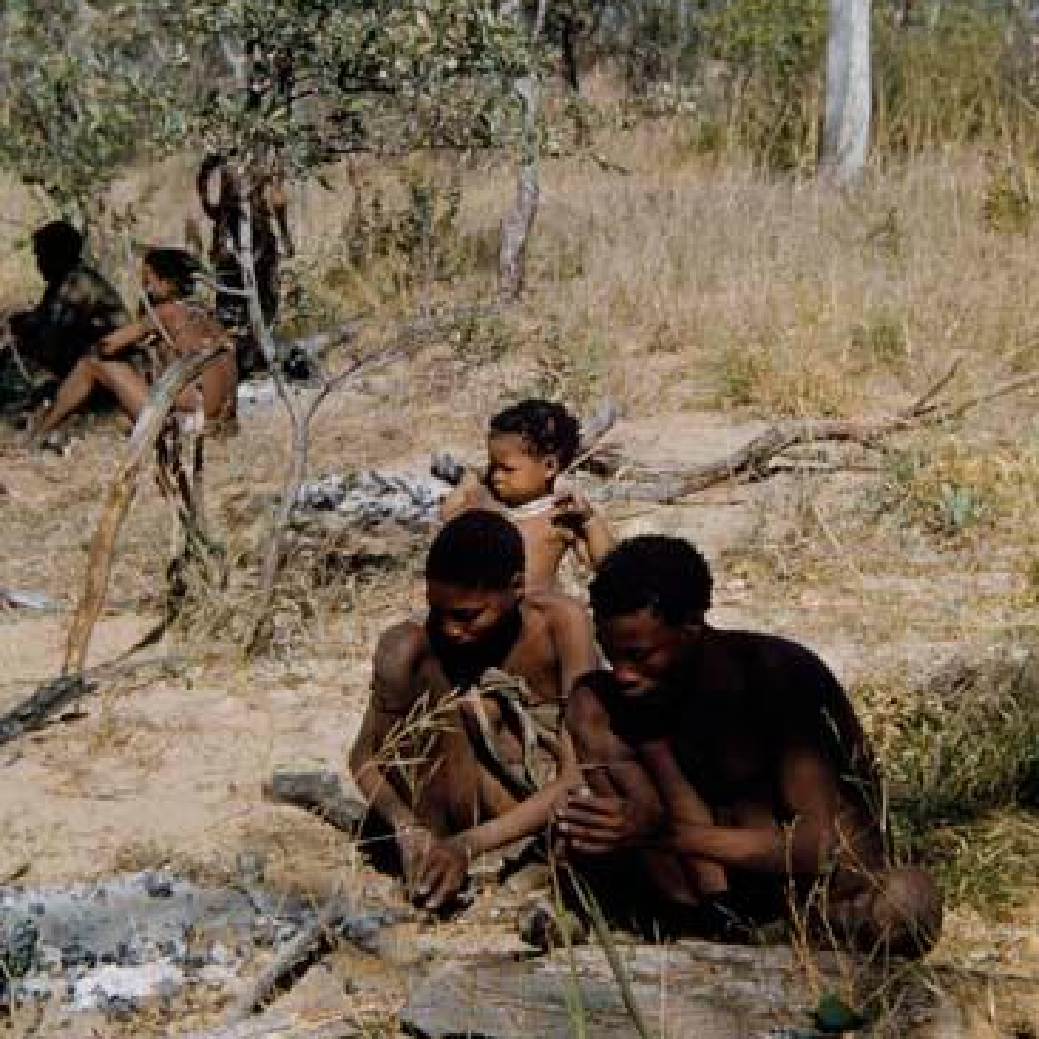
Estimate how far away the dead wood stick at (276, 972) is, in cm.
336.1
